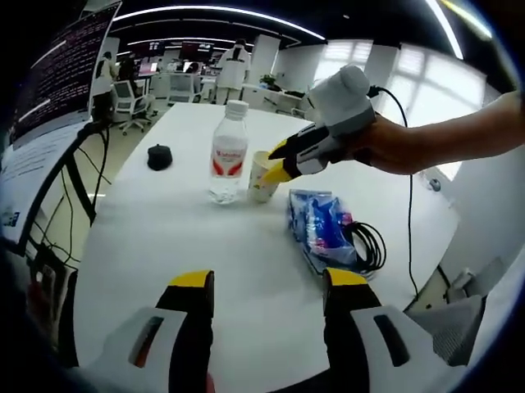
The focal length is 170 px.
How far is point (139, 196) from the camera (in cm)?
26.1
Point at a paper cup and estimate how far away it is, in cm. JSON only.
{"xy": [261, 191], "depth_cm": 32.2}
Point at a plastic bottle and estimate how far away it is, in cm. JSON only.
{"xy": [230, 138], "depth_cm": 23.4}
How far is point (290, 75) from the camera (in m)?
4.785
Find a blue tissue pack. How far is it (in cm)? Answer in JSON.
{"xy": [317, 216], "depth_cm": 31.3}
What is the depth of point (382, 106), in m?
2.283
